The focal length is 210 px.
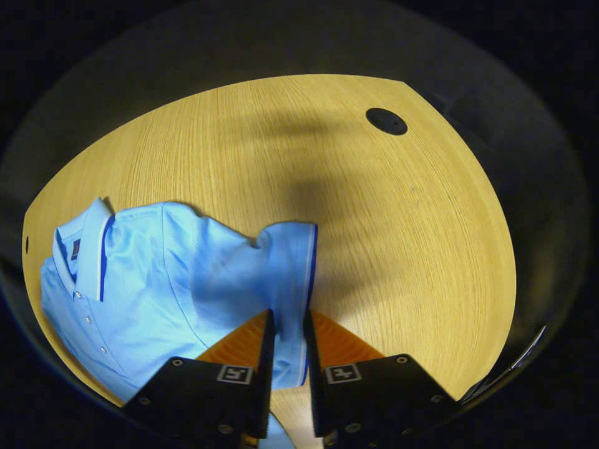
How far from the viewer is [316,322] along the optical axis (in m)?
0.117

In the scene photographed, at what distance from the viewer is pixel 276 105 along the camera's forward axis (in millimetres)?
202

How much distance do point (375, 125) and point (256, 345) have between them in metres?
0.262

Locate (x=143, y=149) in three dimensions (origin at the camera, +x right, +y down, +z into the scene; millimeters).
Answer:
(-192, -109, 177)

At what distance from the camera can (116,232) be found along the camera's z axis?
140mm

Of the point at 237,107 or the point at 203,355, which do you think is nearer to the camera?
the point at 203,355

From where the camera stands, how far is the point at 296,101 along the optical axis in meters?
0.206

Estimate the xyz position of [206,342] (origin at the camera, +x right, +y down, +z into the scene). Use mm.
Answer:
(-72, 106, 119)

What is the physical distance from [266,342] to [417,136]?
11.24 inches

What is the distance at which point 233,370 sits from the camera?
0.191 ft

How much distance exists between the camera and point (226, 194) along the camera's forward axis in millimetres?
161

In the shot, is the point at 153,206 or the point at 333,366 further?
the point at 153,206

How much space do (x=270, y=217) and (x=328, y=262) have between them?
60mm

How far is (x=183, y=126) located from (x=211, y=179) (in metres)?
0.113

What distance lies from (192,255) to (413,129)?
0.982 feet

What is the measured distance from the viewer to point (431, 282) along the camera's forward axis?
0.143 meters

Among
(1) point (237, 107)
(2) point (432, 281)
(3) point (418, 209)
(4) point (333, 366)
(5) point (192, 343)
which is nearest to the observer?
(4) point (333, 366)

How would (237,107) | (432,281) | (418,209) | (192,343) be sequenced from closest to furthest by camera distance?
(192,343) < (432,281) < (418,209) < (237,107)

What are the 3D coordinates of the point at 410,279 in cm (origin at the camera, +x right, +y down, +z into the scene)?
(9.4, 5.1, 14.4)

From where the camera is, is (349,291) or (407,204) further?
(407,204)

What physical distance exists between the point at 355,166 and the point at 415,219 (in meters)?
0.079

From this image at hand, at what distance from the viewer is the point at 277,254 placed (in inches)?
5.70

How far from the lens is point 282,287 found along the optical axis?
5.43 inches
